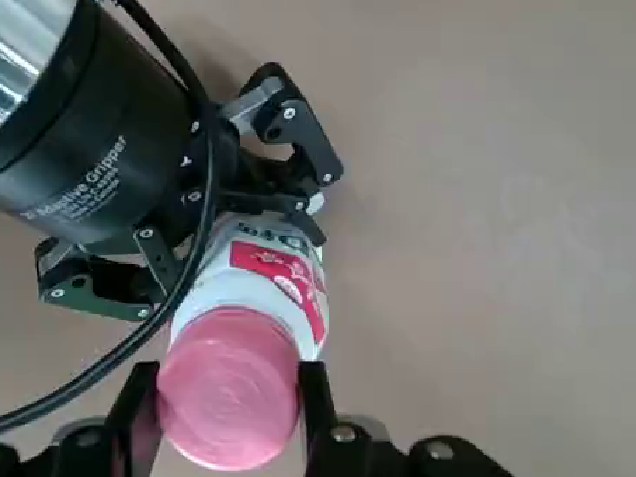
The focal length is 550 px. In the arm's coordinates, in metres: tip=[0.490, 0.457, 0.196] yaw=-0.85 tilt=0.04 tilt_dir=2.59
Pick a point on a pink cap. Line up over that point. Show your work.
Pink cap: at (226, 386)
Going straight down, the gripper lands at: (233, 383)
Error right in the picture ≈ 0.000 m
Error up in the picture ≈ 0.007 m
Picture right, in the arm's axes = (cos(yaw), sin(yaw)) = (cos(-0.85), sin(-0.85)) = (0.660, -0.751)
Picture up, in the arm's axes = (-sin(yaw), cos(yaw)) = (0.751, 0.660)
Move = error right · picture right + error up · picture up = 0.000 · (0.660, -0.751) + 0.007 · (0.751, 0.660) = (0.005, 0.005) m
Target = tip + move = (0.490, 0.457) + (0.005, 0.005) = (0.495, 0.462) m
Distance to move = √(0.005² + 0.005²) = 0.007 m
Lined up before the move (within 0.02 m)? 0.007 < 0.02, so yes
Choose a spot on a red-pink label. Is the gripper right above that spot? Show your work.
Red-pink label: at (277, 270)
Going straight down, the gripper lands at: (233, 383)
Error right in the picture ≈ 0.012 m
Error up in the picture ≈ 0.023 m
Picture right, in the arm's axes = (cos(yaw), sin(yaw)) = (cos(-0.85), sin(-0.85)) = (0.660, -0.751)
Picture up, in the arm's axes = (-sin(yaw), cos(yaw)) = (0.751, 0.660)
Move = error right · picture right + error up · picture up = 0.012 · (0.660, -0.751) + 0.023 · (0.751, 0.660) = (0.025, 0.006) m
Target = tip + move = (0.490, 0.457) + (0.025, 0.006) = (0.515, 0.463) m
Distance to move = √(0.025² + 0.006²) = 0.026 m
Lined up (within 0.02 m)? 0.026 ≥ 0.02, so no
